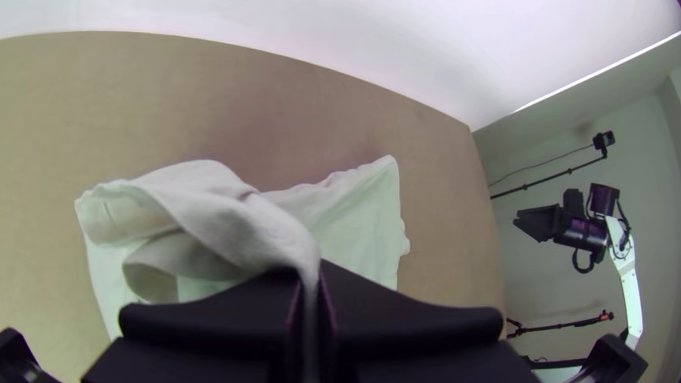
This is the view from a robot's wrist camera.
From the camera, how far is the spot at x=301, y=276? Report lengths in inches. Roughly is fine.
3
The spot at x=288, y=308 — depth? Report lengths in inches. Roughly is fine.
2
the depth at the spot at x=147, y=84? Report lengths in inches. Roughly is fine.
9
